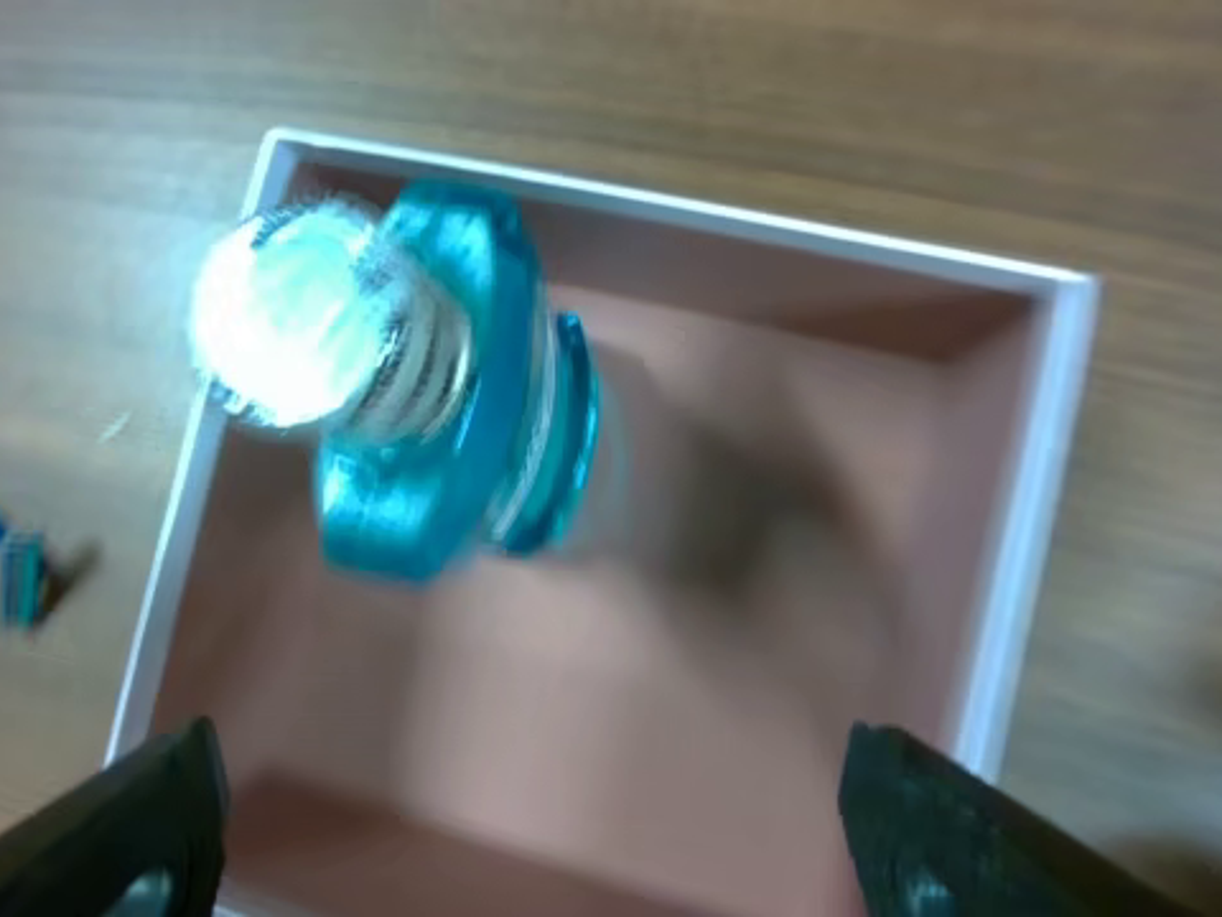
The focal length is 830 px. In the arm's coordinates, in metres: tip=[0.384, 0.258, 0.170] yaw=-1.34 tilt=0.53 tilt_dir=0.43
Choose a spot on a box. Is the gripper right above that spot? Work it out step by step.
Box: pixel (538, 739)
Spot straight below the gripper: (621, 613)
Offset right in the image ≈ -0.027 m
Offset up in the image ≈ -0.042 m
Image right, in the arm's axes = (cos(yaw), sin(yaw)) = (cos(-1.34), sin(-1.34)) = (0.229, -0.973)
Image up, in the arm's axes = (-sin(yaw), cos(yaw)) = (0.973, 0.229)
Move = offset right · image right + offset up · image up = -0.027 · (0.229, -0.973) + (-0.042) · (0.973, 0.229) = (-0.047, 0.017) m
Goal = tip + move = (0.384, 0.258) + (-0.047, 0.017) = (0.337, 0.275) m
Distance to move = √((-0.047)² + 0.017²) = 0.050 m
Lined up (within 0.02 m)? 0.050 ≥ 0.02, so no
